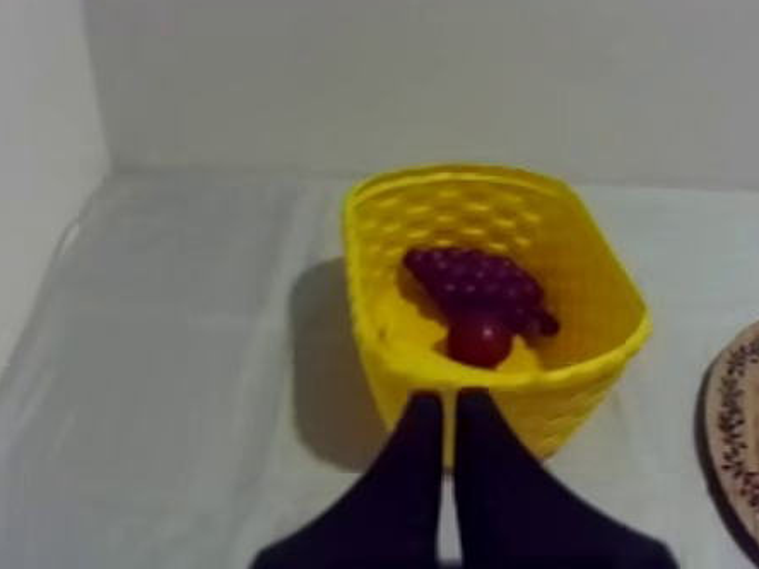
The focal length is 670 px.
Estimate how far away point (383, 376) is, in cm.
39.2
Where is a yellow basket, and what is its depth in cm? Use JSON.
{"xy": [503, 211], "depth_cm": 56.6}
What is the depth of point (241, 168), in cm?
75.6
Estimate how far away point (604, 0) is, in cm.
64.3
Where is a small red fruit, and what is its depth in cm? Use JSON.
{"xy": [479, 337], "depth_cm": 50.1}
